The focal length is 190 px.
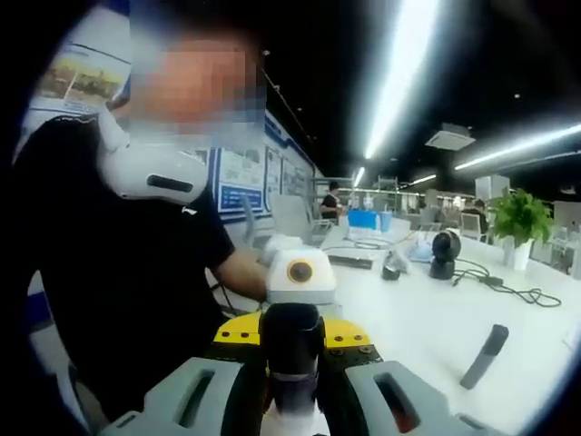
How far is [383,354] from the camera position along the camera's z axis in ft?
0.654

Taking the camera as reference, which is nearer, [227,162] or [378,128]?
[227,162]

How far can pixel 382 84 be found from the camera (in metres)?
1.906

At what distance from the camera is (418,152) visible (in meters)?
3.836

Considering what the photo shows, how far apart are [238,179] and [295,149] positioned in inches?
92.32

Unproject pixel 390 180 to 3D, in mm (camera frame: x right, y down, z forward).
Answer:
(2575, -1220, 4921)

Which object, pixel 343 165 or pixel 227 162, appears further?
pixel 343 165

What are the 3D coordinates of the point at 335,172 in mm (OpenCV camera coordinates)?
(1047, -1508, 5458)

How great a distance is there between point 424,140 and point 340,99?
217.4 cm

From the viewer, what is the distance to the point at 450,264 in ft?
1.349

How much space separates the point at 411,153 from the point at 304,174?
2.856 meters

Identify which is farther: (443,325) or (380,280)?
(380,280)

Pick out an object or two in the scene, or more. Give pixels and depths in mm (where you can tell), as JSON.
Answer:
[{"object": "dark cylinder", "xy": [484, 356]}, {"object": "black cap", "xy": [291, 338], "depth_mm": 81}, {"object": "plant", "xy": [519, 218]}, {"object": "cable", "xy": [508, 291]}, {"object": "black shirt", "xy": [118, 272]}]

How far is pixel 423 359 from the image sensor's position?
0.556 ft

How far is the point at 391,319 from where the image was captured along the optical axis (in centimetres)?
28.4

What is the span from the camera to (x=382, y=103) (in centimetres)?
226.5

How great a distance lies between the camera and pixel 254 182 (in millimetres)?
2451

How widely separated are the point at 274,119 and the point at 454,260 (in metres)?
3.159
